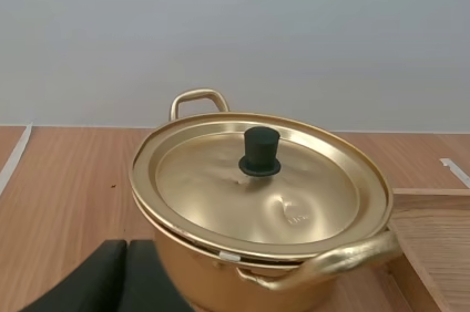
**How wide does the black knob measure?**
20 mm

**length the black knob please**
32 mm

**In this picture, how far from the camera is the black knob?**
272 mm

